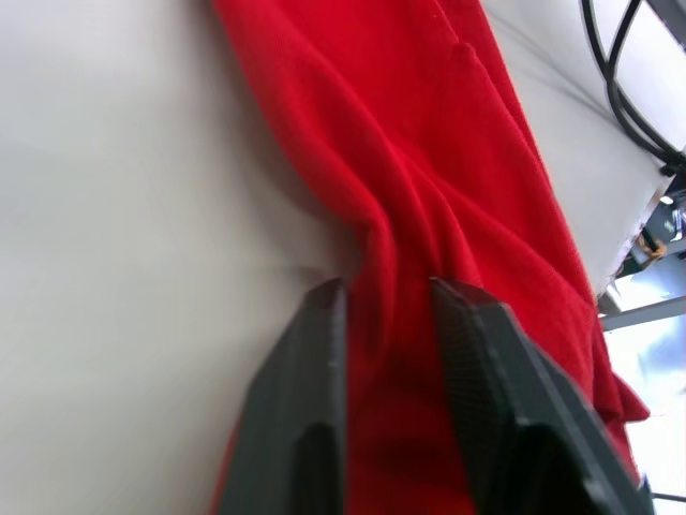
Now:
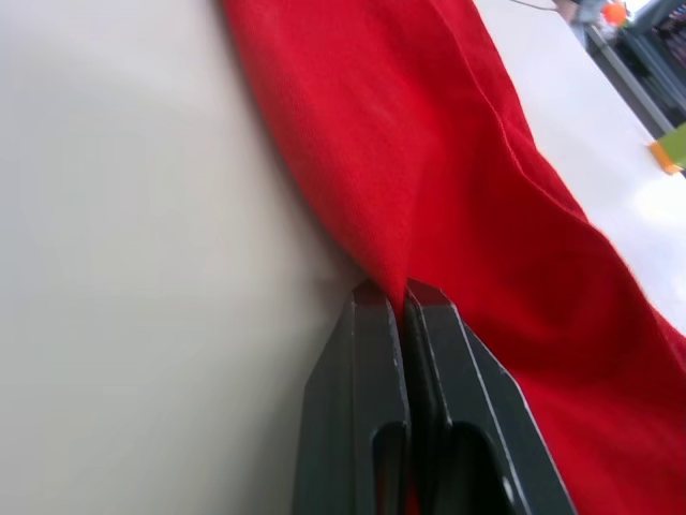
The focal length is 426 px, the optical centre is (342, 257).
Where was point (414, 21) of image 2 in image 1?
out of view
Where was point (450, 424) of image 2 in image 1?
on the gripper
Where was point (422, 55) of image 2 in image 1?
out of view
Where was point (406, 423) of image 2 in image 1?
on the gripper
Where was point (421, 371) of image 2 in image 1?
on the gripper
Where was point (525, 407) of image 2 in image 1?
on the gripper
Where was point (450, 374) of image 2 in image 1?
on the gripper
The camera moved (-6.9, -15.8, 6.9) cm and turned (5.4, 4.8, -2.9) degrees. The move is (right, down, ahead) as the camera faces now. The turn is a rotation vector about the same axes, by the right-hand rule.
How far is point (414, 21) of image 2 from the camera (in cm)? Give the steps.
Same point in image 1: out of view, so can't triangulate
Depth by eye: about 15.3 cm
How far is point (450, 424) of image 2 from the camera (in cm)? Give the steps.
Same point in image 1: it moves with the camera, so can't triangulate
Depth by eye: about 5.7 cm
